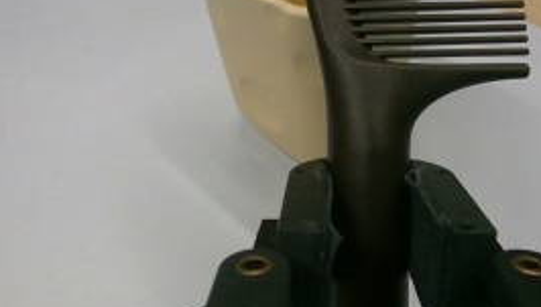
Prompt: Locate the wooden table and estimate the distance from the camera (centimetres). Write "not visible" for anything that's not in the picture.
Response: not visible

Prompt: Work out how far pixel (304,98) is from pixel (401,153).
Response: 11.2 cm

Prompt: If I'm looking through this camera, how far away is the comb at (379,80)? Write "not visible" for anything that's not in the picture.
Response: 8.9 cm

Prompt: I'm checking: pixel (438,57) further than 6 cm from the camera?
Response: Yes

